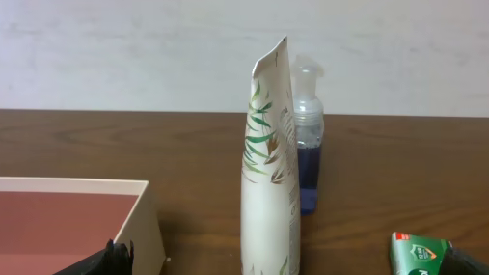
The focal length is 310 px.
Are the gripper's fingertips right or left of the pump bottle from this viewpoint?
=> Left
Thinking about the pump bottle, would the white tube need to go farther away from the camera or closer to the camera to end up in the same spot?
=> Farther
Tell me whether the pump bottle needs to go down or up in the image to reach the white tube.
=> Down
